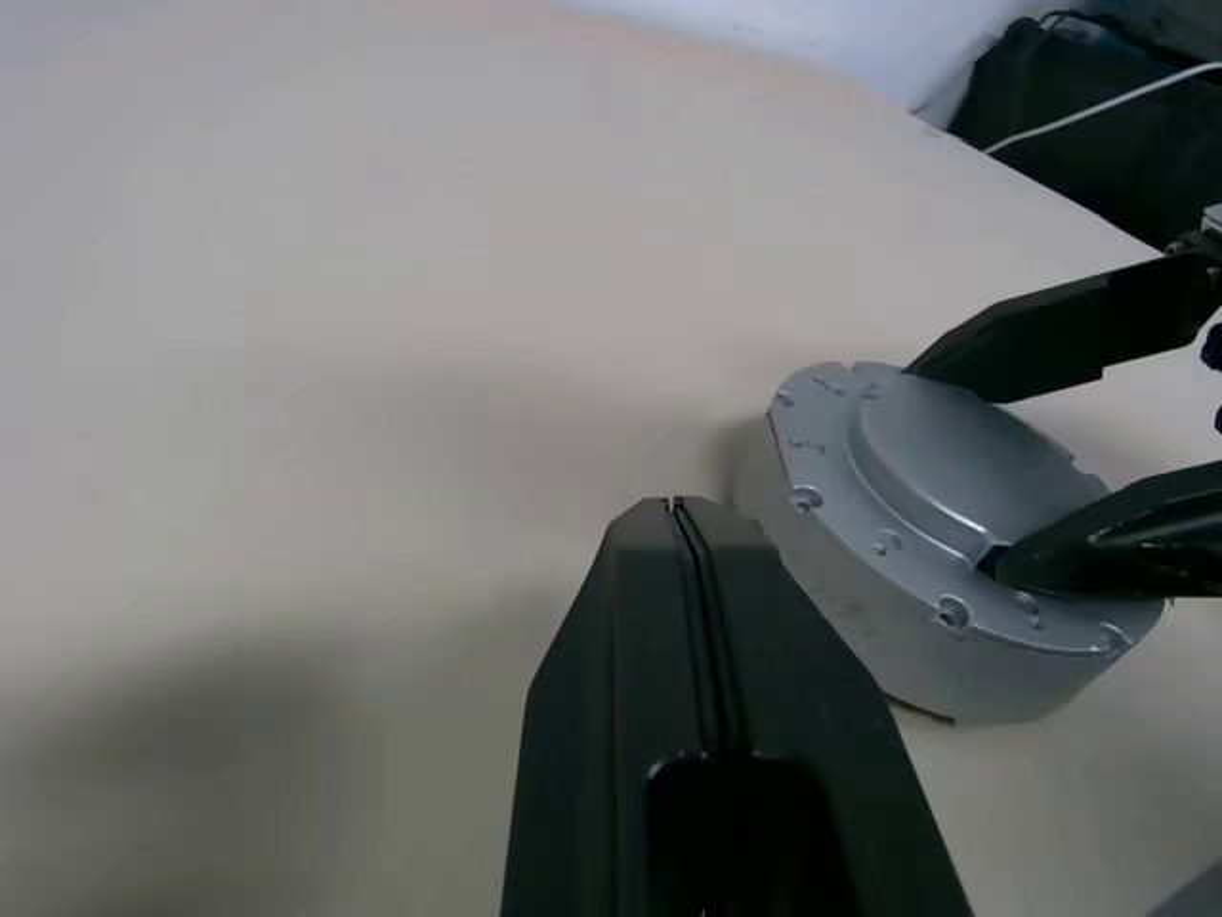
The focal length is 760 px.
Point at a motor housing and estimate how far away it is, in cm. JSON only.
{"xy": [898, 640], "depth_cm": 14.8}
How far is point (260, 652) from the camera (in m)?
0.12
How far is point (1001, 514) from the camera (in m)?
0.15
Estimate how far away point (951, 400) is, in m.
0.19
